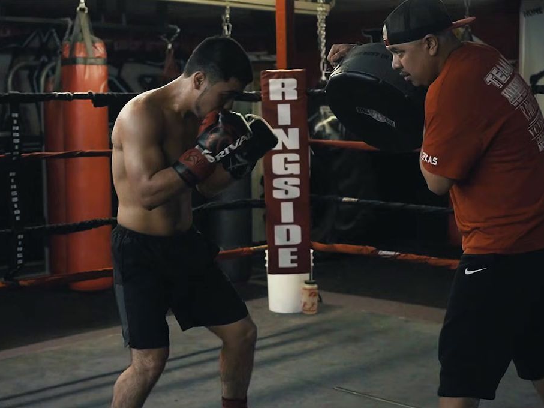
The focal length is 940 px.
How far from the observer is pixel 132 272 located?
2233 millimetres

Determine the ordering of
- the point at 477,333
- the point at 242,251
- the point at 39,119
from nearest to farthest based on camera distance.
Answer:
the point at 477,333 < the point at 242,251 < the point at 39,119

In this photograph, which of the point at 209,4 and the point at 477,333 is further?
the point at 209,4

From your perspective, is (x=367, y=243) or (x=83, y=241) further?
(x=367, y=243)

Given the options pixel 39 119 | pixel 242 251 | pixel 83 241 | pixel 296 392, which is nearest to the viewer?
pixel 296 392

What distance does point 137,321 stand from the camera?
7.24ft

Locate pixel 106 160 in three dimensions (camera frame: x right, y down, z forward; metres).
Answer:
(-0.87, -0.23, 4.96)

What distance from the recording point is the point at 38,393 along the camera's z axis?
298 cm

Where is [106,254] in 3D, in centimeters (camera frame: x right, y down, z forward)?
(-88, 27, 500)

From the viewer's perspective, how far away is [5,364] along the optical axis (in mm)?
3349

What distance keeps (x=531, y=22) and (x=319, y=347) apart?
11.2ft

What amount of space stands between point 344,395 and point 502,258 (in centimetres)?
118

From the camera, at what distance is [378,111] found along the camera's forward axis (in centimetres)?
239

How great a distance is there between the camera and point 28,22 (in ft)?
18.9

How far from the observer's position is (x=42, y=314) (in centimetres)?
439

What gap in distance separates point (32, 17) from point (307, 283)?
2.80 meters

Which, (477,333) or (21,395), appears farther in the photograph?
(21,395)

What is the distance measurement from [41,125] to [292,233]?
8.79 feet

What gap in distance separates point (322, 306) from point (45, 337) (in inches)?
48.2

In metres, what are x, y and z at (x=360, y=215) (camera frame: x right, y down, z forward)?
(0.59, 0.07, 6.26)

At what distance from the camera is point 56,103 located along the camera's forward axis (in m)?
4.98

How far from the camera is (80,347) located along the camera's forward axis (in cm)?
358

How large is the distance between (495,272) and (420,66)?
0.43 meters
